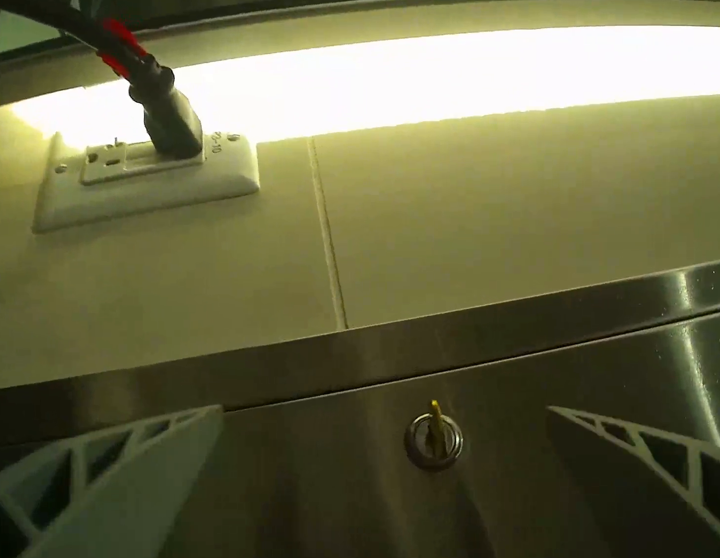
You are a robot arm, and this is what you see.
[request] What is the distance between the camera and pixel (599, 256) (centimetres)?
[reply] Around 22.4 cm.
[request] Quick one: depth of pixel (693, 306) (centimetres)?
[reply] Around 20.6 cm.
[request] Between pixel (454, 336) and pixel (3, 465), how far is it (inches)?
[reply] My estimate is 7.7 in.
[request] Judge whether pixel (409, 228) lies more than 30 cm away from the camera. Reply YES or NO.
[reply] NO
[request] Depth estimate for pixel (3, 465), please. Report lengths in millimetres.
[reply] It's 180 mm away.
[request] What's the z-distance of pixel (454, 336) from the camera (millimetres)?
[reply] 203 mm, roughly.
